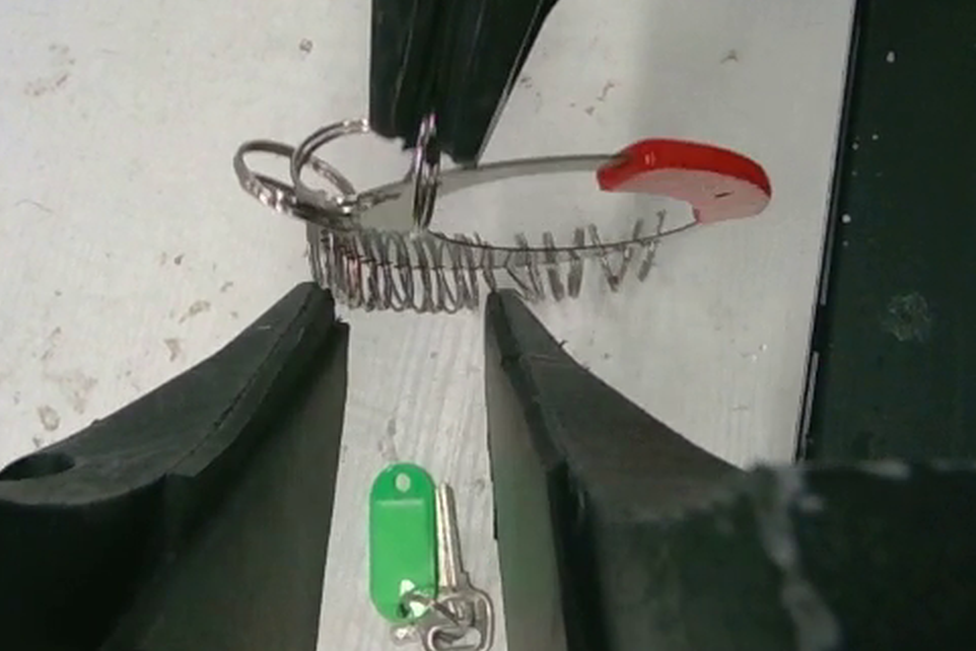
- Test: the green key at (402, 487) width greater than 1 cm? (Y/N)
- Y
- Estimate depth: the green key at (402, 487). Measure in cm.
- 29.2 cm
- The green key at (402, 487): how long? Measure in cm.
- 5.0 cm
